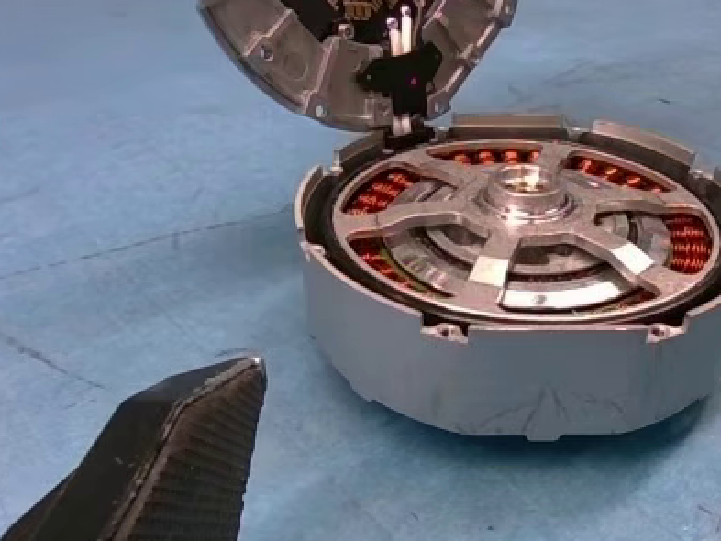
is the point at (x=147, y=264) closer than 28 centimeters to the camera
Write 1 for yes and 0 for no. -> 1
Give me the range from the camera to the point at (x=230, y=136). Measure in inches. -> 10.1 inches
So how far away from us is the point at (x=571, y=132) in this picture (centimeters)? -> 17.9 centimeters
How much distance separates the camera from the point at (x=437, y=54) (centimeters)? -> 17.9 centimeters
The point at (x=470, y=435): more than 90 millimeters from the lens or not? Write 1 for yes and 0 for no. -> 1
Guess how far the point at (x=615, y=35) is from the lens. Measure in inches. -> 14.0 inches
